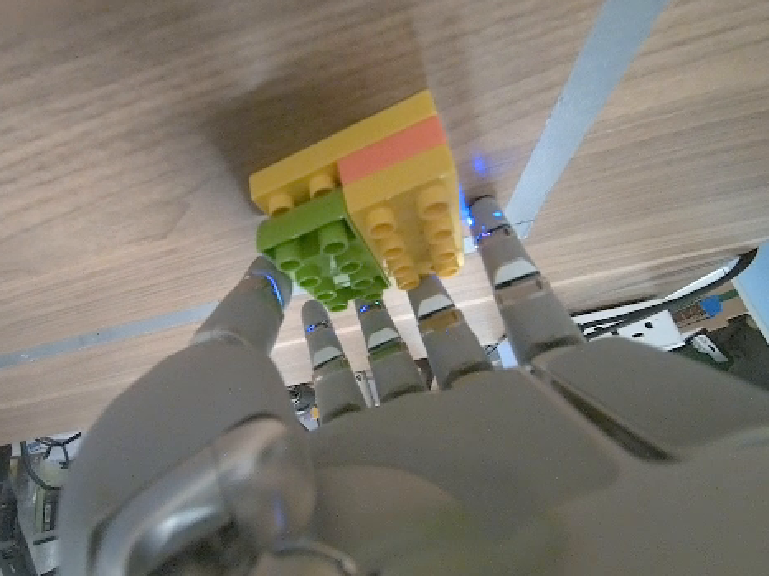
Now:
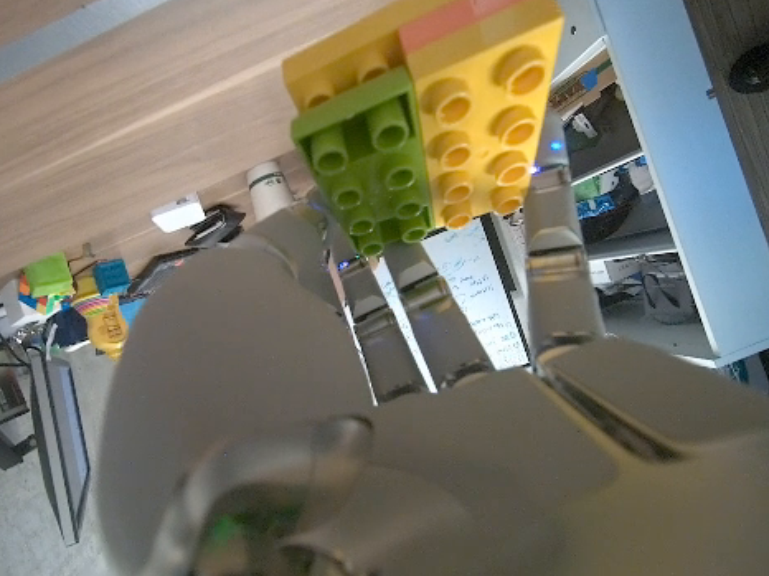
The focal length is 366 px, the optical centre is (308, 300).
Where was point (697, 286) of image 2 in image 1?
out of view
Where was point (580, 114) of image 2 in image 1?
[700, 336]
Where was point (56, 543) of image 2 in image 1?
out of view
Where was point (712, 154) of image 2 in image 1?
out of view
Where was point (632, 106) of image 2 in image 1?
out of view
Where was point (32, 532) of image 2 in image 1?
out of view
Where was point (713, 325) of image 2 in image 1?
out of view
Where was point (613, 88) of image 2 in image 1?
[741, 317]
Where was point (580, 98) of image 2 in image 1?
[699, 323]
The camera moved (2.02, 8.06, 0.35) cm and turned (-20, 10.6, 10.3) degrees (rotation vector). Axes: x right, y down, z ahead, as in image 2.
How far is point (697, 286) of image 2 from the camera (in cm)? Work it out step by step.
Match in image 1: out of view, so can't triangulate
Estimated depth ≈ 110.3 cm
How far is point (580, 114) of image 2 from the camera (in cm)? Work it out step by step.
Match in image 1: (700, 336)
Lens distortion: small, but non-square pixels can throw off triangulation
Estimated depth ≈ 148.9 cm
